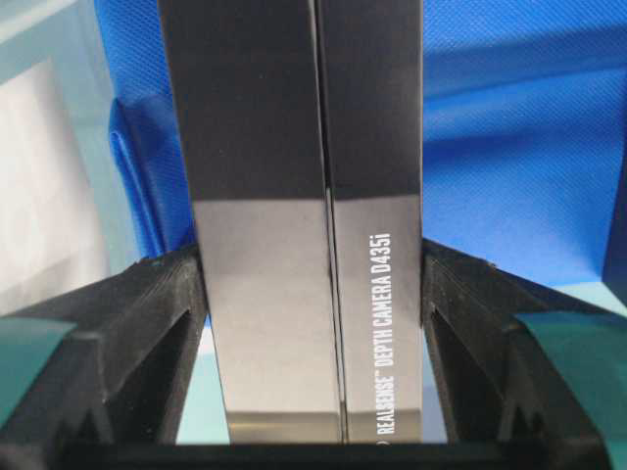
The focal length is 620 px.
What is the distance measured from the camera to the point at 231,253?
0.483 feet

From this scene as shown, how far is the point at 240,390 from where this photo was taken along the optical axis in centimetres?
16.0

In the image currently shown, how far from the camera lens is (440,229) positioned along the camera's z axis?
237 mm

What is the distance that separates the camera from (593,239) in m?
0.249

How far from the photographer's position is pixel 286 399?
16.1 centimetres

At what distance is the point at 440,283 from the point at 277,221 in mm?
40

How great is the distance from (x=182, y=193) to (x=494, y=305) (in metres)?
0.121

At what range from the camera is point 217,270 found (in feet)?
0.488

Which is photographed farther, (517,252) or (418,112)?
(517,252)

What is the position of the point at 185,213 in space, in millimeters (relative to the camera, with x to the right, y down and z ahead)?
(-39, -5, 208)

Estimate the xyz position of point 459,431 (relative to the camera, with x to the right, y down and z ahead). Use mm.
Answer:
(33, 42, 131)

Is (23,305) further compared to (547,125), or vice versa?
(547,125)

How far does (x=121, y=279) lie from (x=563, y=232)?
184 millimetres

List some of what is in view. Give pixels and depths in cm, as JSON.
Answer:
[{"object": "black box", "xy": [309, 246], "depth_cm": 14.7}]

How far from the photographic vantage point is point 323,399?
0.529ft

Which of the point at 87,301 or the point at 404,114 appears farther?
the point at 404,114

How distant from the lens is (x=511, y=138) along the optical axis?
22.2 centimetres

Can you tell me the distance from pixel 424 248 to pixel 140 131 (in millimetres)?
94
